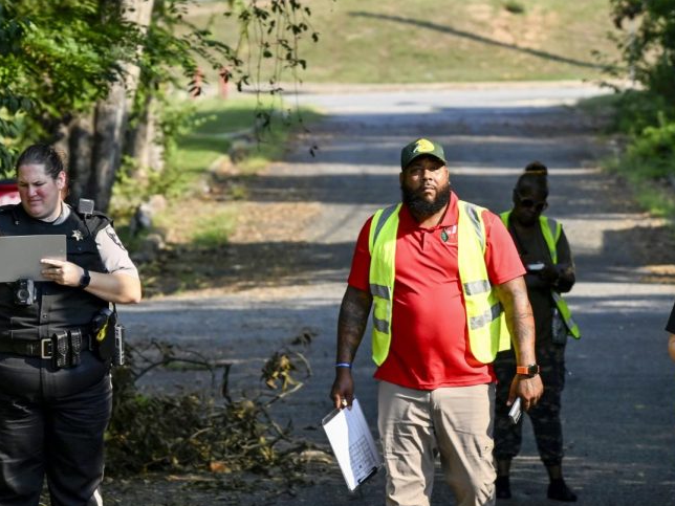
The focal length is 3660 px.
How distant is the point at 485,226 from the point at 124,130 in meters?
35.8

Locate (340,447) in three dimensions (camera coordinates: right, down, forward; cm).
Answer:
(1, 80, 1506)

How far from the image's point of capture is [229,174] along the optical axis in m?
64.5

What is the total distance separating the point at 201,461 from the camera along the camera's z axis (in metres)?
21.8

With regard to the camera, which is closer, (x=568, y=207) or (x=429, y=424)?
(x=429, y=424)

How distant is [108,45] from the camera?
97.5 ft

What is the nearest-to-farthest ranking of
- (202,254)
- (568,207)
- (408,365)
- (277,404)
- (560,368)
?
(408,365), (560,368), (277,404), (202,254), (568,207)

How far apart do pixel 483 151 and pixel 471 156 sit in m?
2.21

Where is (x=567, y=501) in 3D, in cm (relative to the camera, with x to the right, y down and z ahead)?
(127, 137, 2016)

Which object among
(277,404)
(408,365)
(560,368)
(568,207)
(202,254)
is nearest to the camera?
(408,365)

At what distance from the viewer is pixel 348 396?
15.1m

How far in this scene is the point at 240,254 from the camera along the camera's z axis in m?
45.9

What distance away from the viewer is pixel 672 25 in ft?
149

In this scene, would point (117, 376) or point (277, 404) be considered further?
point (277, 404)

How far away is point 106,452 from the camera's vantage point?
70.9 ft

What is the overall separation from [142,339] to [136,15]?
6104 mm

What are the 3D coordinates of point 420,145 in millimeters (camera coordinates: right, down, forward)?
(335, -434, 14730)

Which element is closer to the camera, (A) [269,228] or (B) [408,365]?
(B) [408,365]

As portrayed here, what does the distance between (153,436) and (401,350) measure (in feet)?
23.0

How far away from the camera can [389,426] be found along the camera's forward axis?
14.9m

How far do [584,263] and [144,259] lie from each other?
17.4 feet

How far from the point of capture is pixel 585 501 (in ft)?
66.2

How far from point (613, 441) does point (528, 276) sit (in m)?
4.13
